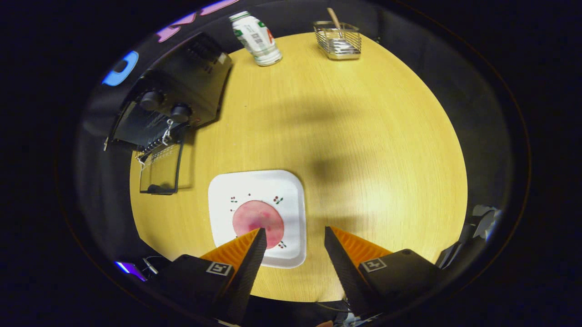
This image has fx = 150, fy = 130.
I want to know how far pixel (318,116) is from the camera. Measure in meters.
It's about 0.201 meters away.
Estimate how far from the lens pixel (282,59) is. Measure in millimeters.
It's roughly 242 millimeters from the lens.
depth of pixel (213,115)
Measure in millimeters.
About 232 millimeters.
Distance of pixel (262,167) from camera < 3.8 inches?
no
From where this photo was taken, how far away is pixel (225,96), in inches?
Roughly 10.5 inches.
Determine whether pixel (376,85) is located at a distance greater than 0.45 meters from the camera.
no
